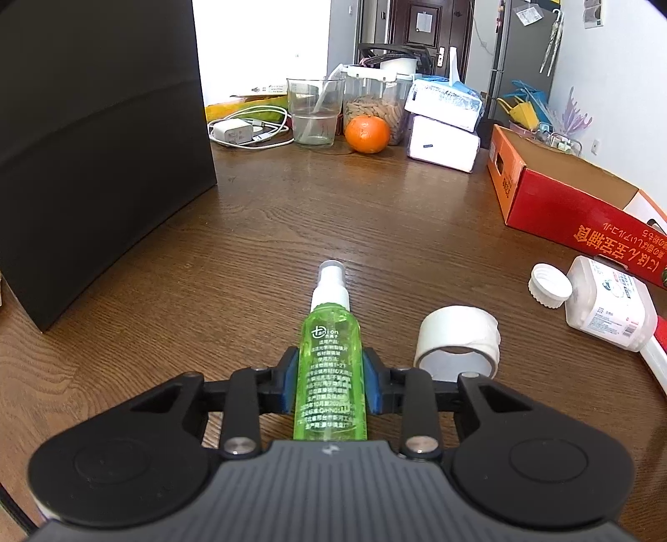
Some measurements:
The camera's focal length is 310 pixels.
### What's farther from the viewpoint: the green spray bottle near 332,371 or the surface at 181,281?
The surface at 181,281.

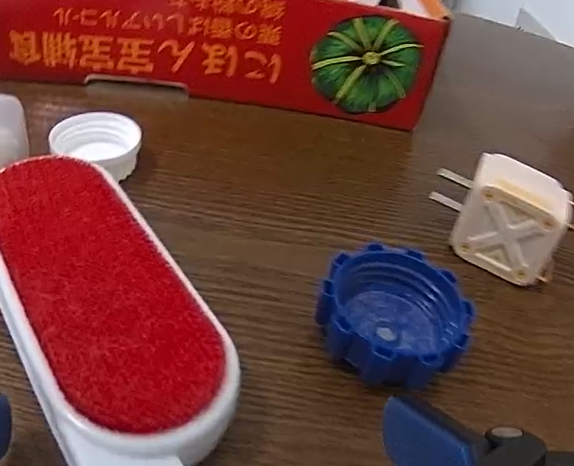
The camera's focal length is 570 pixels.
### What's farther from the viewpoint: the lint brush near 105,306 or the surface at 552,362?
The surface at 552,362.

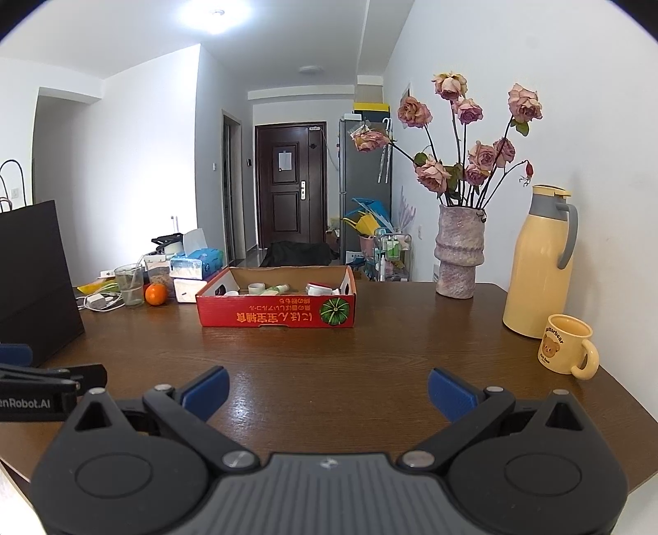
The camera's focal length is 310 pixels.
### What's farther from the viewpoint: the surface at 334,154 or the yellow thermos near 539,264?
The surface at 334,154.

